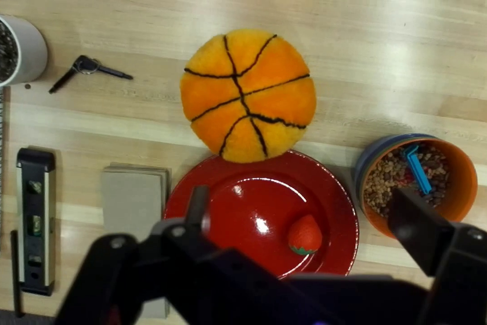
Say the depth of the level at x=35, y=221. (in cm) Answer in a sentence.
Answer:
I'd estimate 44.6 cm.
Say the depth of the white cup at x=33, y=49. (in cm) Answer in a sentence.
Answer:
I'd estimate 36.4 cm.
Say the depth of the toy strawberry at x=305, y=235. (in cm) Answer in a sentence.
Answer:
I'd estimate 41.5 cm.
Say the depth of the red plate at x=240, y=203. (in cm) Answer in a sentence.
Answer:
I'd estimate 43.5 cm.
